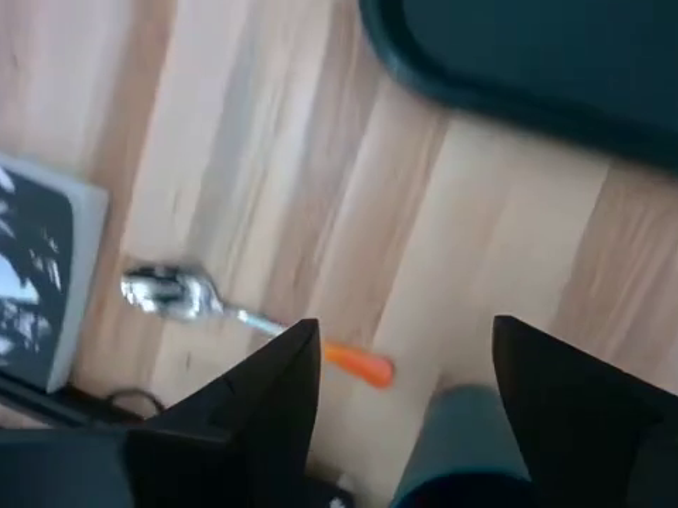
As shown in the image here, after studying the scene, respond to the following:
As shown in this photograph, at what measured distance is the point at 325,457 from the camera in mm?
297

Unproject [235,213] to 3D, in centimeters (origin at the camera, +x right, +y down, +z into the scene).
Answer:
(-6.5, -2.5, 29.1)

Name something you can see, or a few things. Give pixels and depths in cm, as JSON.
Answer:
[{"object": "spoon", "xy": [249, 318], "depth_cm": 29.6}, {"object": "dark cup", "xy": [464, 450], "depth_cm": 17.6}]

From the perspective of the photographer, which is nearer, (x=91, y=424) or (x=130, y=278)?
(x=130, y=278)

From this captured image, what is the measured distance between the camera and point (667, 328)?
0.782 feet

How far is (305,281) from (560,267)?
149 mm

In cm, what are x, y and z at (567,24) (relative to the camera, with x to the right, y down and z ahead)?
(11.8, -11.8, 22.9)

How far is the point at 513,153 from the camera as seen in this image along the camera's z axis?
0.806 ft

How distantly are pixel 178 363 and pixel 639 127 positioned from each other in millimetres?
311

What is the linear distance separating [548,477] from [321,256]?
8.33 inches

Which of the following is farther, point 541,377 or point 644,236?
point 644,236

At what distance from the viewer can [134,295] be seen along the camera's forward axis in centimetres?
29.0

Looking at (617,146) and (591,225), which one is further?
(591,225)

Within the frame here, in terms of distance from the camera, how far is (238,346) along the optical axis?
303 millimetres

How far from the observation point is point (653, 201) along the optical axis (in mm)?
231

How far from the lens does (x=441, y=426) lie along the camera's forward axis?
21.9 centimetres

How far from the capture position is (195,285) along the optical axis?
0.29 metres

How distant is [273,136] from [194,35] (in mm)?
78
